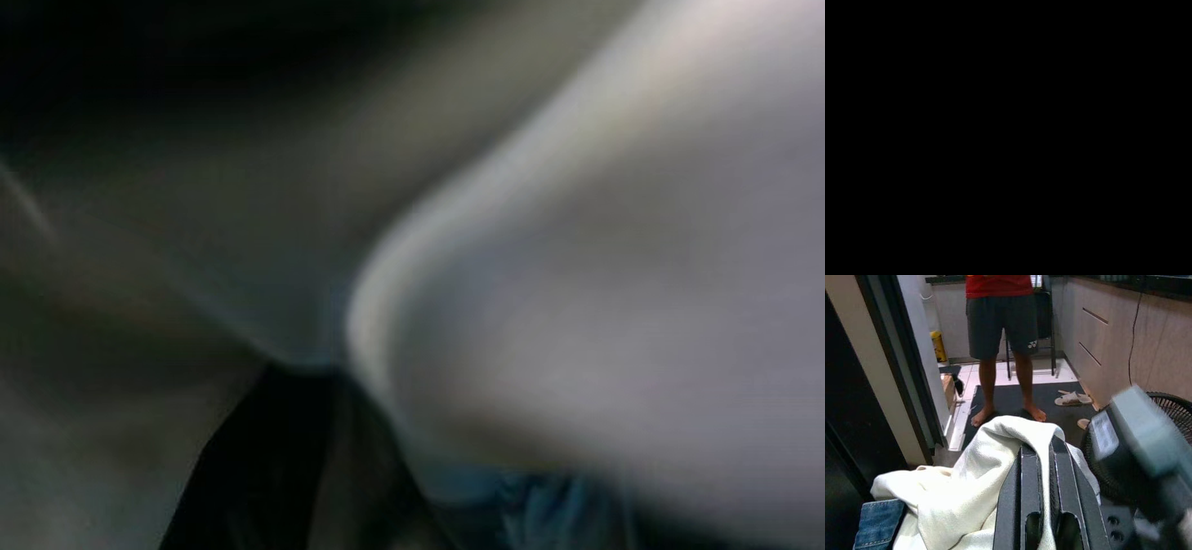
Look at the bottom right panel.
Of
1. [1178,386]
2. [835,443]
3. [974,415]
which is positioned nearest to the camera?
[835,443]

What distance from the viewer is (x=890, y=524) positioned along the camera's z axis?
0.239m

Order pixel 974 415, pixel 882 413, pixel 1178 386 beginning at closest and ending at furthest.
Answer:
pixel 882 413
pixel 1178 386
pixel 974 415

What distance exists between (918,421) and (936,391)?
199mm

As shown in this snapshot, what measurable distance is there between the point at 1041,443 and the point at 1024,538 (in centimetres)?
3.8

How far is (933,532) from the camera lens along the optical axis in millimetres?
123

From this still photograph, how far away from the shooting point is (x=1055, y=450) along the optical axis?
9.0cm

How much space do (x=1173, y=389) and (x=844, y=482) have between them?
96.3 cm

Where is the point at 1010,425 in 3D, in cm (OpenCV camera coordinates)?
(0.0, 0.6, 10.8)

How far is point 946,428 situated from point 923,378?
303mm

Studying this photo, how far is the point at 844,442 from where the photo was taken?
26.2cm

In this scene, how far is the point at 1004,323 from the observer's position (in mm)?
1149

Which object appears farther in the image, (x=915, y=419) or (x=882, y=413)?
(x=915, y=419)

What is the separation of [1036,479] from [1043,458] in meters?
0.011

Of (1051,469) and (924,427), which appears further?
(924,427)

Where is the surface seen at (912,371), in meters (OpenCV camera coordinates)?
(-0.410, -0.173, 0.983)

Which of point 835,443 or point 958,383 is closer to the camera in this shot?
point 835,443

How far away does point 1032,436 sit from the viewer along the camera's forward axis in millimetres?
98

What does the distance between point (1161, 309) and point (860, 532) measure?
108.5cm

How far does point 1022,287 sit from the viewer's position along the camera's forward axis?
1.079 meters

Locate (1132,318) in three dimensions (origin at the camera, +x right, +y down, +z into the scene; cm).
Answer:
(55.6, -42.4, 105.1)

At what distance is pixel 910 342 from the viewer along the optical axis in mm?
947

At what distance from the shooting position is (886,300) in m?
0.849
